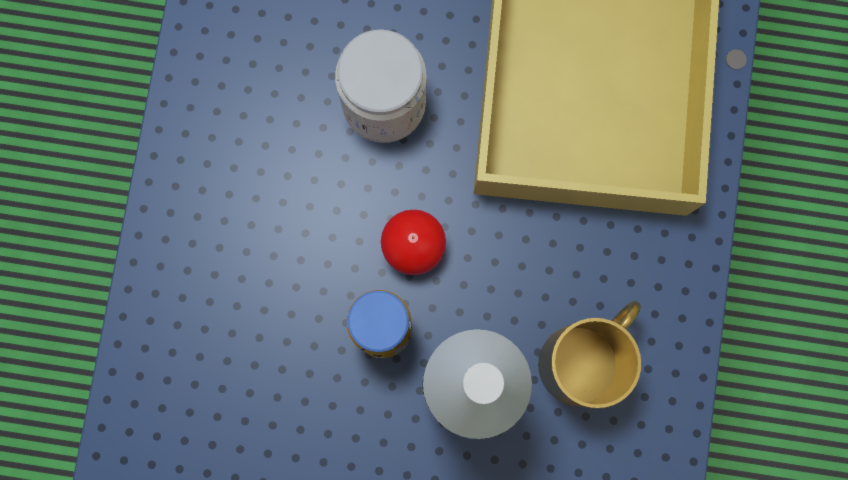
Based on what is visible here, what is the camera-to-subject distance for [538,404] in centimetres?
109.4

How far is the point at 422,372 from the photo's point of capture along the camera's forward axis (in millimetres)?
1098

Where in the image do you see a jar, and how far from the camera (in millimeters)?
[381, 85], 1016 millimeters

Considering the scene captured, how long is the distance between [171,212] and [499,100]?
36.5 centimetres

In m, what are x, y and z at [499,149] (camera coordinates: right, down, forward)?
(0.080, -0.096, 1.128)

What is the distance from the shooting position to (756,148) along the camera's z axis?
2077mm

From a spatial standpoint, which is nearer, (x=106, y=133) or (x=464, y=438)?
(x=464, y=438)

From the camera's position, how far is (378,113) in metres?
1.020

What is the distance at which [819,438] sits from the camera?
6.565 feet

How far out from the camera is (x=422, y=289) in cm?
111.0

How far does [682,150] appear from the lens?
1129 millimetres

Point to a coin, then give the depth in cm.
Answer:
[736,59], 114.4 cm

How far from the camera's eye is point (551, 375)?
100.3 cm

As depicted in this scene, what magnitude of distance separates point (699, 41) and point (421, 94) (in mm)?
305

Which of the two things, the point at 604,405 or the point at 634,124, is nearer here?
the point at 604,405

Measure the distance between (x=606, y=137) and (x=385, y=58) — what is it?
263mm

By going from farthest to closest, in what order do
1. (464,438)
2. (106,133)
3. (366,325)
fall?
(106,133), (464,438), (366,325)

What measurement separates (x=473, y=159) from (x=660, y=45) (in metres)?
0.236

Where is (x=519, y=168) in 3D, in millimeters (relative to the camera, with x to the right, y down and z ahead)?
(101, -75, 1125)
